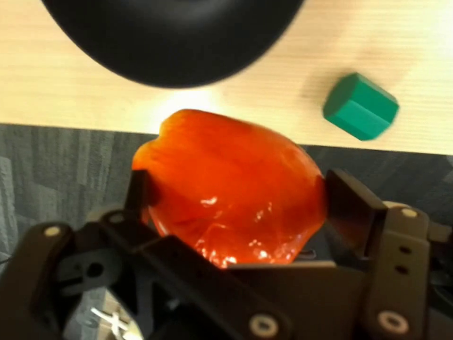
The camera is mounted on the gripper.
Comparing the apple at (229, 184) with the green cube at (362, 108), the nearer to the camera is the apple.
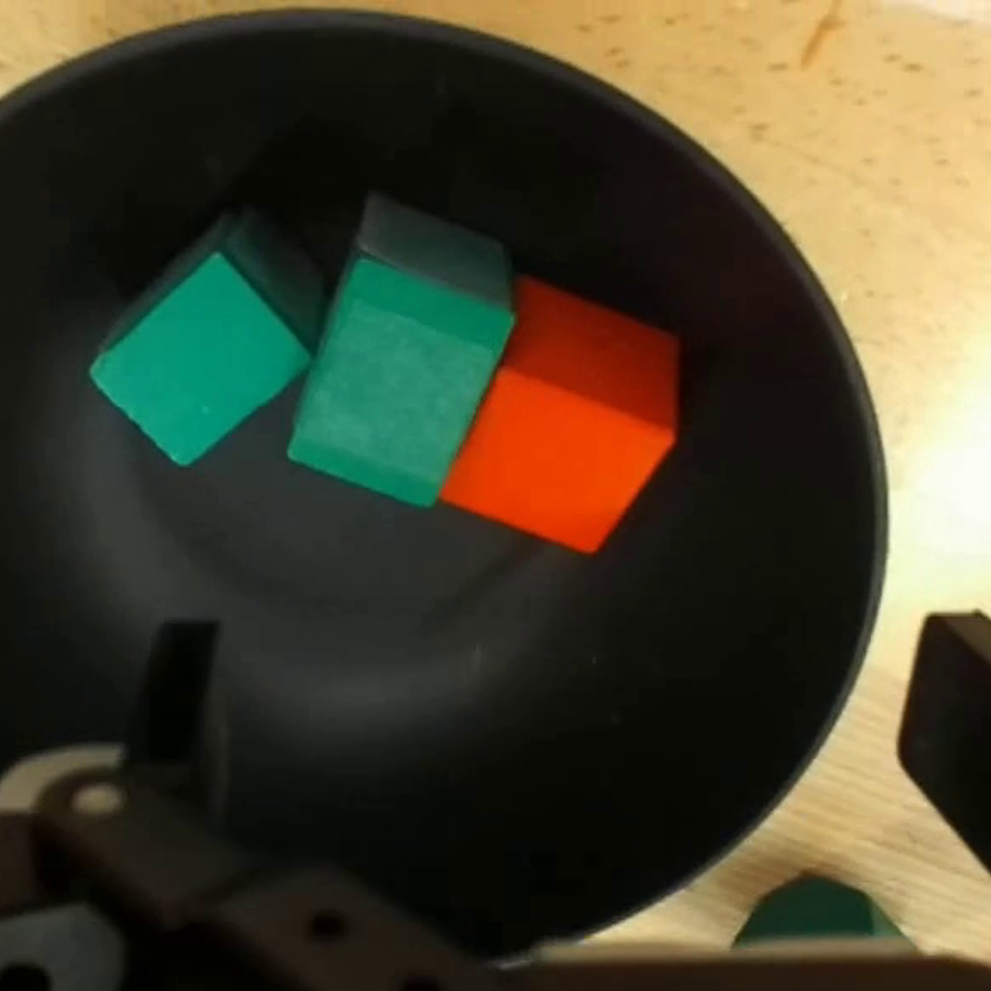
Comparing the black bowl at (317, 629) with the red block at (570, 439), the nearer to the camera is the red block.
